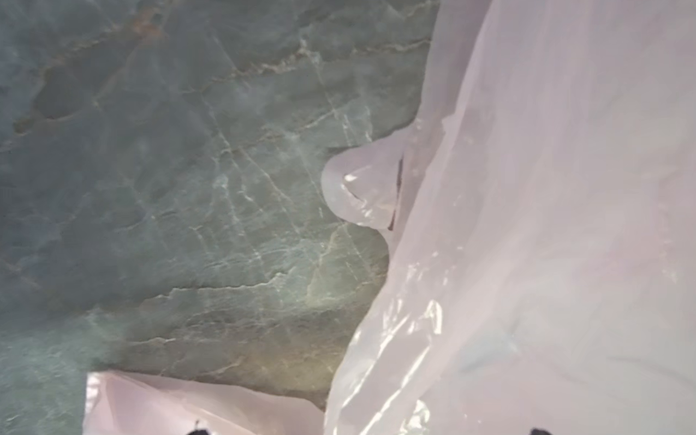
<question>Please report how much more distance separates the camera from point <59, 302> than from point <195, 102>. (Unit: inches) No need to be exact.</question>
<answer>Point <59, 302> is farther by 1 inch.</answer>
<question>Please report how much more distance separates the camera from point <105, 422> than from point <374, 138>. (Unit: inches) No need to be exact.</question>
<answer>Point <105, 422> is farther by 2 inches.</answer>
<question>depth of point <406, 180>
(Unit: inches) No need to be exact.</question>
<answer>Looks like 6 inches.</answer>
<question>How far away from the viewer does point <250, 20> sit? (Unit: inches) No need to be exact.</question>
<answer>Point <250, 20> sits about 5 inches away.</answer>
